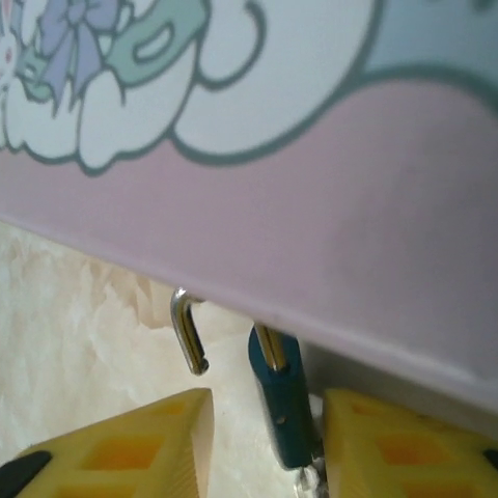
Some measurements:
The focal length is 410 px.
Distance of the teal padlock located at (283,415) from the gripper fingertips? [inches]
0.3
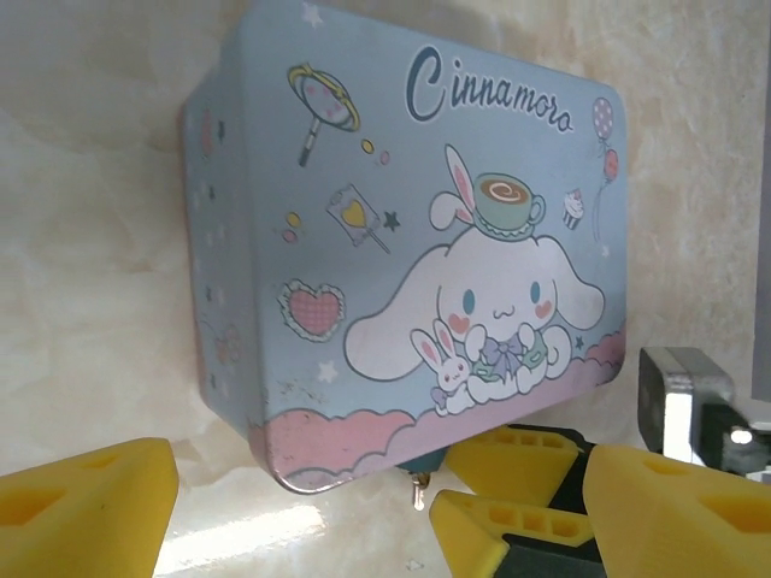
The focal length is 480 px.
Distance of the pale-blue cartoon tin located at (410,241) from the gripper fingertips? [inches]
2.7
